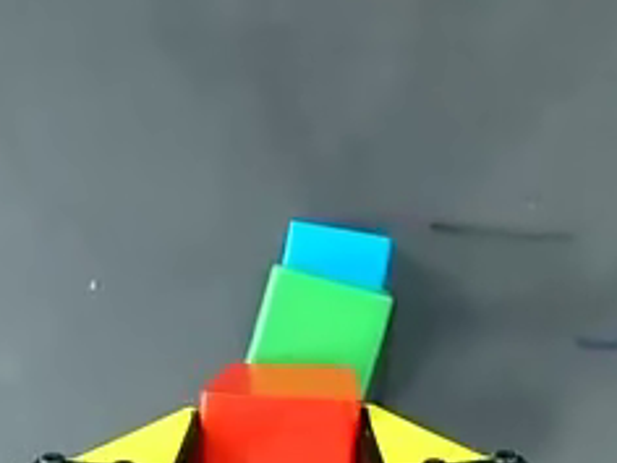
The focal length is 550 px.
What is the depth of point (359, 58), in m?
0.194
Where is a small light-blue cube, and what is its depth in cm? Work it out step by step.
Pixel: (349, 257)
Endpoints: (287, 246), (387, 264)
Size in the image = √((387 − 287)² + (264 − 246)²) = 102 px
Real size ≈ 2.9 cm
Distance from the camera = focal length × real size / size in the image = 550 × 2.9 / 102 = 15.6 cm
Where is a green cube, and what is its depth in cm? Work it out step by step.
Pixel: (315, 323)
Endpoints: (260, 312), (379, 343)
Size in the image = √((379 − 260)² + (343 − 312)²) = 123 px
Real size ≈ 2.9 cm
Distance from the camera = focal length × real size / size in the image = 550 × 2.9 / 123 = 13.0 cm
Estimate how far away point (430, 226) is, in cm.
18.5
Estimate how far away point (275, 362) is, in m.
0.129
